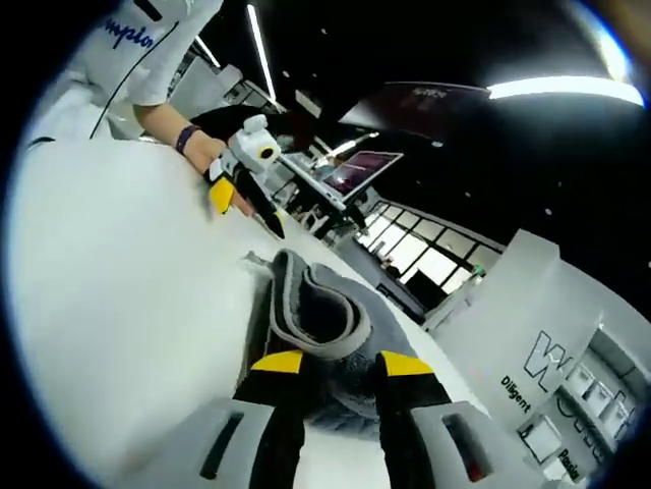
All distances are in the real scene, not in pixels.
[INFO] point x=165, y=300 / point x=488, y=305 distance: 2.83 m
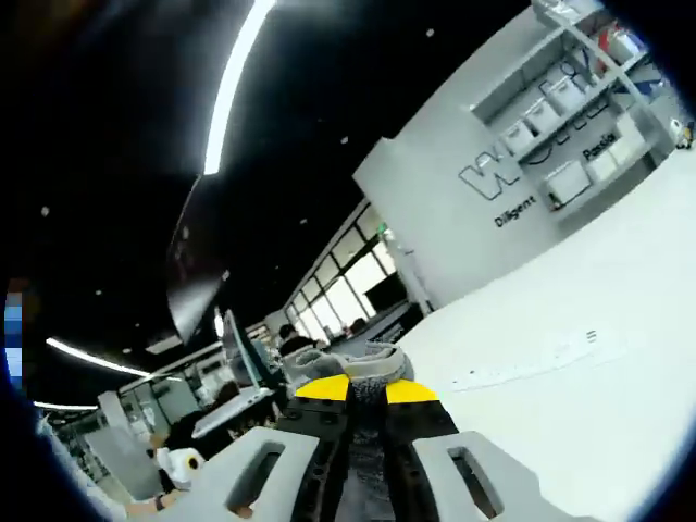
[INFO] point x=426, y=135 / point x=373, y=244 distance: 2.08 m
